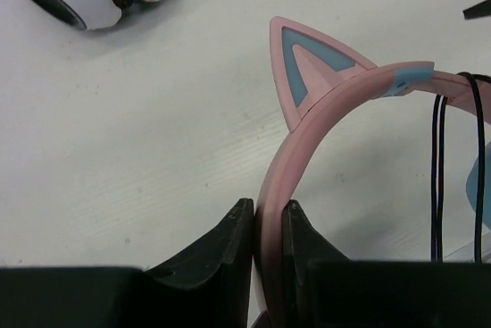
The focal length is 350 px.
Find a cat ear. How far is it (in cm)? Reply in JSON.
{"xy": [312, 63], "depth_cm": 15.0}
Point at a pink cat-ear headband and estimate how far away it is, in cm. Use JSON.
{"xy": [324, 79], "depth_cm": 15.0}
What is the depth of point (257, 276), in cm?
12.7
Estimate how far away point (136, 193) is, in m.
0.32
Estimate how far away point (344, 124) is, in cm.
34.9
